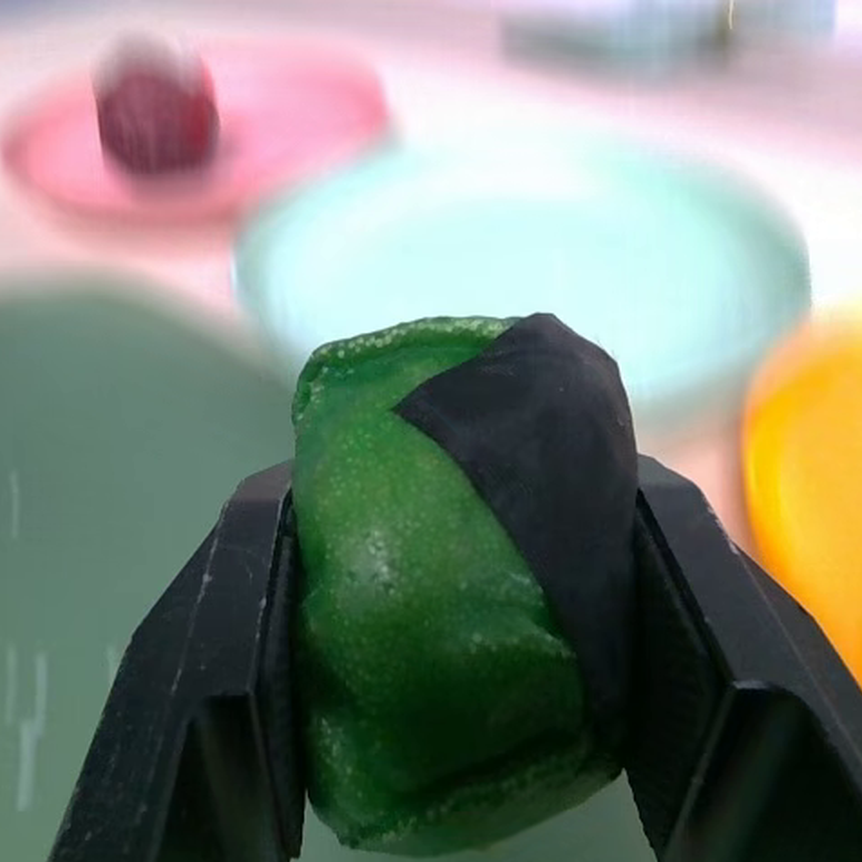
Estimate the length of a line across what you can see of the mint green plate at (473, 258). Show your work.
Actual size ≈ 19.2 cm
Endpoints: (246, 228), (808, 304)
Size in the image = √((808 - 246)² + (304 - 228)²) = 567 px
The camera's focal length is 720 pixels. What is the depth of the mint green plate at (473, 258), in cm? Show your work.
Distance = focal length · actual size / size in the image = 720 · 19.2 / 567 = 24.4 cm
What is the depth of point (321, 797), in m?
0.066
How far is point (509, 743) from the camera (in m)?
0.062
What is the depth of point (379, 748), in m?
0.062
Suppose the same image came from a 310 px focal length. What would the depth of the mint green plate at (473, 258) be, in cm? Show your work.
Distance = focal length · actual size / size in the image = 310 · 19.2 / 567 = 10.5 cm
